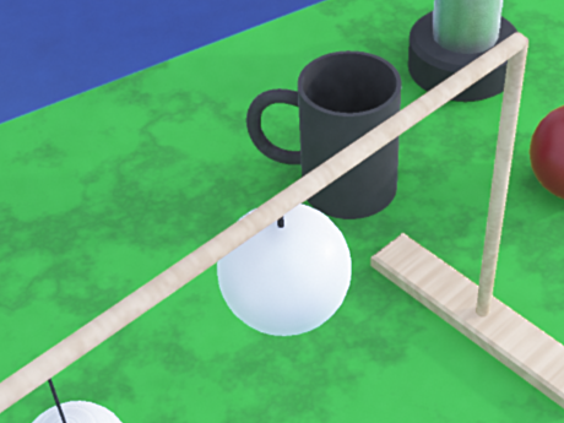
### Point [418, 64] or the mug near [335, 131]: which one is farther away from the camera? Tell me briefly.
Point [418, 64] is farther.

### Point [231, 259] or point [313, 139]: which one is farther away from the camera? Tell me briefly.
Point [313, 139] is farther.

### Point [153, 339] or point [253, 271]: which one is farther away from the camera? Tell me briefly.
Point [153, 339] is farther.

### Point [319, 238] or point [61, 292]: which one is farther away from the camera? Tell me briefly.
Point [61, 292] is farther.

